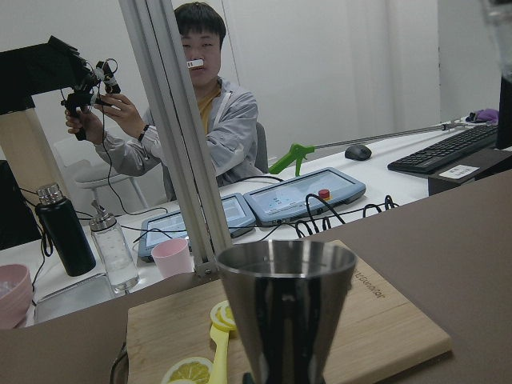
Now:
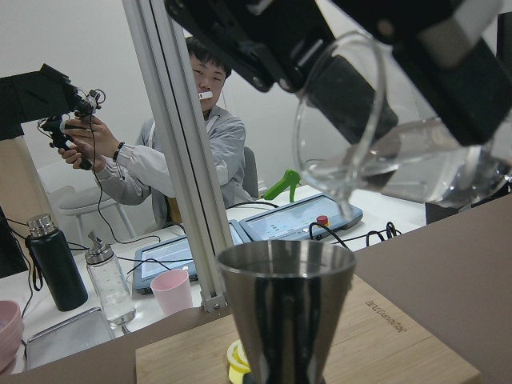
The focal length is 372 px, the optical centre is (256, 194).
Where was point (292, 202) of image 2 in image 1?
[297, 176]
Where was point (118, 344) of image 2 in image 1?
[113, 304]
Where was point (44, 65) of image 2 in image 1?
[51, 37]
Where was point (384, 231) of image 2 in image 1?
[382, 205]
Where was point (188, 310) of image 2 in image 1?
[182, 275]
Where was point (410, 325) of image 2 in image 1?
[388, 291]
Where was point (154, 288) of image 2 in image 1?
[155, 255]
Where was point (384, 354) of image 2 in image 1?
[359, 318]
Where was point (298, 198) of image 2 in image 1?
[303, 172]
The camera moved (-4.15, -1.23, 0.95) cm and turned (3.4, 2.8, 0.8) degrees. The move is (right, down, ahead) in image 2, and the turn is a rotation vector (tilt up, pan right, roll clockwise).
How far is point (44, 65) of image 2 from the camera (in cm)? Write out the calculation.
Same point in image 1: (51, 37)
Lens distortion: small
Corrected for the turn = (51, 37) rotated by (-3.4, -2.8, -0.8) degrees = (30, 61)
Parallax in x = 30 − 44 = -14 px
Pixels from centre = 30 − 256 = -226 px
Depth = (focal length × move right − pixels from centre × move ahead) ÷ parallax = (372 × (-4.15) − (-226) × 0.95) ÷ (-14) = (-1543.8 − (-214.7)) ÷ (-14) = -1329.1 ÷ (-14) = 94.9 cm
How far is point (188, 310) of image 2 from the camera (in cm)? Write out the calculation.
Same point in image 1: (182, 275)
Lens distortion: small
Corrected for the turn = (182, 275) rotated by (-3.4, -2.8, -0.8) degrees = (163, 301)
Parallax in x = 163 − 188 = -25 px
Pixels from centre = 163 − 256 = -93 px
Depth = (focal length × move right − pixels from centre × move ahead) ÷ parallax = (372 × (-4.15) − (-93) × 0.95) ÷ (-25) = (-1543.8 − (-88.35)) ÷ (-25) = -1455.45 ÷ (-25) = 58.2 cm
